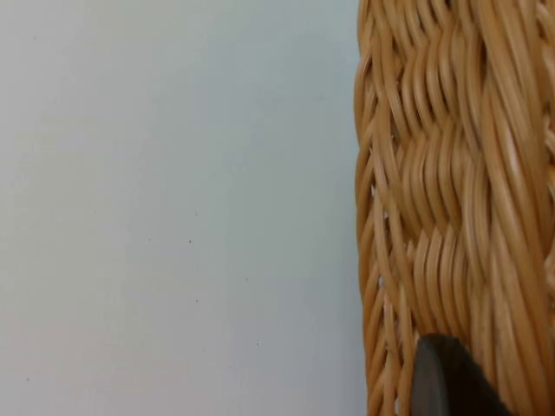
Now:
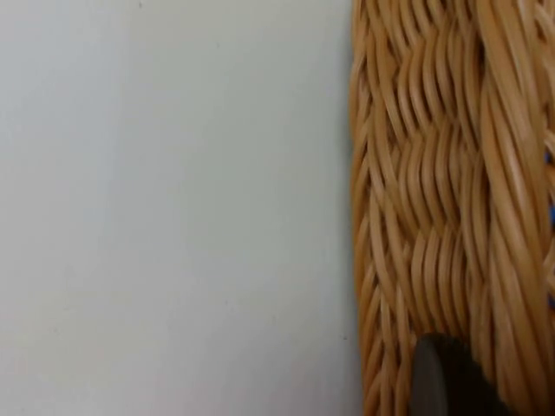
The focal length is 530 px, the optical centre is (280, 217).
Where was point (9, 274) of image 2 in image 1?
out of view
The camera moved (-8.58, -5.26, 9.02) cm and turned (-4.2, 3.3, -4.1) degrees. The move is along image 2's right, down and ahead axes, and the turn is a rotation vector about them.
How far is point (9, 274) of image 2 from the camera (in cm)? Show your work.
In image 1: out of view, so can't triangulate
Estimated depth ≈ 13.1 cm
